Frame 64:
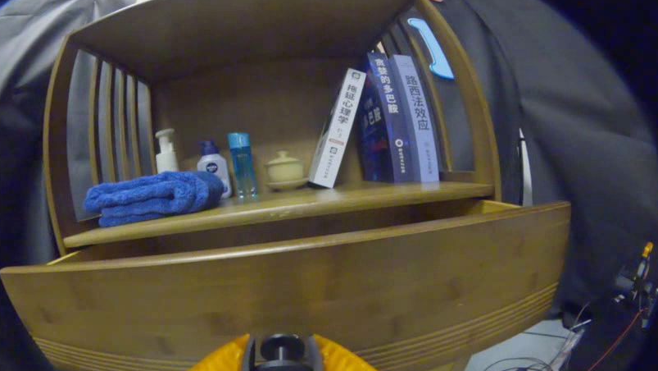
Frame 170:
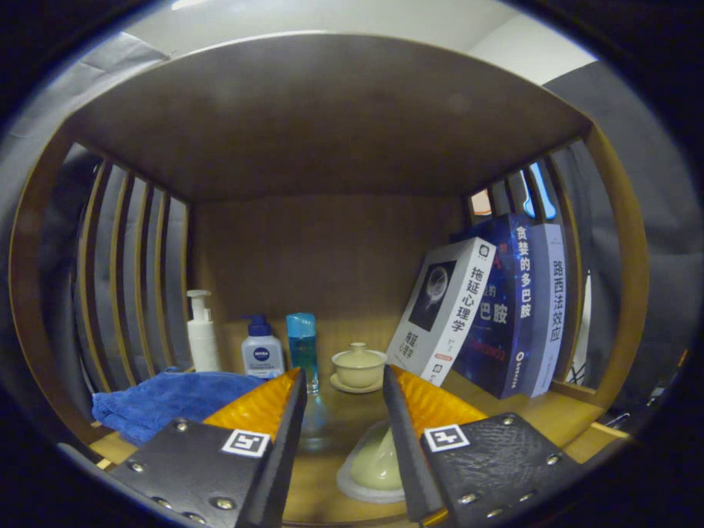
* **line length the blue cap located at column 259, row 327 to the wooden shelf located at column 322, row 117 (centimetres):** 32
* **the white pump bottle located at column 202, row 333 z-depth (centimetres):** 31
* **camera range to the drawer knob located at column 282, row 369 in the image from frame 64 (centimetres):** 9
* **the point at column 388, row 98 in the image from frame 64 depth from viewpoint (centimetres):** 43
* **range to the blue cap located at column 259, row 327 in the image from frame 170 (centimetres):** 34
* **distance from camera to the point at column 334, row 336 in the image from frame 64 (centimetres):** 14
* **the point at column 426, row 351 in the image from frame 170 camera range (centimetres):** 28
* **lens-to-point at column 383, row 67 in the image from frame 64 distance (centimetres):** 43
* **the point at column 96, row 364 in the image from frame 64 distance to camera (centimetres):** 10
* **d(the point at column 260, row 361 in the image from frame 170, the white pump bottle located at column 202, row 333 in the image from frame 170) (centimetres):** 10
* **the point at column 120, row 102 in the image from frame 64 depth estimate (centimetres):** 38
